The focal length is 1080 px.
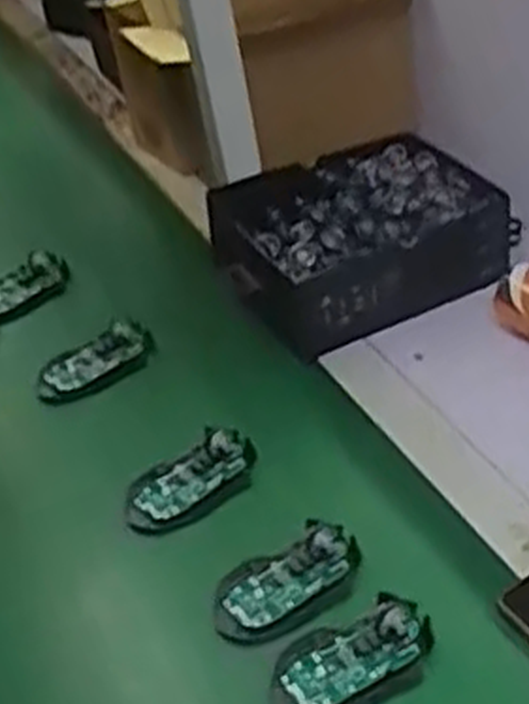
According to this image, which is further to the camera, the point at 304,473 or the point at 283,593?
the point at 304,473

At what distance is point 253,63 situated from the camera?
1071 mm

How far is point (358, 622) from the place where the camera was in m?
0.713

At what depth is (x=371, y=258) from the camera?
0.956 metres

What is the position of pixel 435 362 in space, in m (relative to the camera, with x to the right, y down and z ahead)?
(0.150, 0.009, 0.940)

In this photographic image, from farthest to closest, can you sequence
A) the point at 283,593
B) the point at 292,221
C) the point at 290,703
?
the point at 292,221, the point at 283,593, the point at 290,703

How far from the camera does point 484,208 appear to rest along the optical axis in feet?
3.245

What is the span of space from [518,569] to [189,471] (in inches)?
10.91

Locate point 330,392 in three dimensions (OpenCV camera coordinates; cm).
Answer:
(5.8, 3.6, 94.8)

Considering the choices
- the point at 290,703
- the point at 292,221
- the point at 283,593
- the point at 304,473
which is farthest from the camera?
the point at 292,221

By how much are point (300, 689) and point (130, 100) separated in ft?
2.684

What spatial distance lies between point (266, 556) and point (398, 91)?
60.3cm

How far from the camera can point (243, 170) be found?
1.149 meters

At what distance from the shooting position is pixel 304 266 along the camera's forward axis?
3.390 feet

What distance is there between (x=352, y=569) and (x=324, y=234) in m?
0.393

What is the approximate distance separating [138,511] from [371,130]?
1.798 ft

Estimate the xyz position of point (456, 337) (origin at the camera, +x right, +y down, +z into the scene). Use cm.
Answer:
(17.1, -1.3, 95.6)

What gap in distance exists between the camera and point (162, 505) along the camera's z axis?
851mm

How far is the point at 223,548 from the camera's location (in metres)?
0.799

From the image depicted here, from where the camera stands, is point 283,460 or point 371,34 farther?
point 371,34

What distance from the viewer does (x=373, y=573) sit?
0.757m

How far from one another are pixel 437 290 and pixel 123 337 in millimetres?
294

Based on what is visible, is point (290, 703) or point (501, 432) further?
point (501, 432)
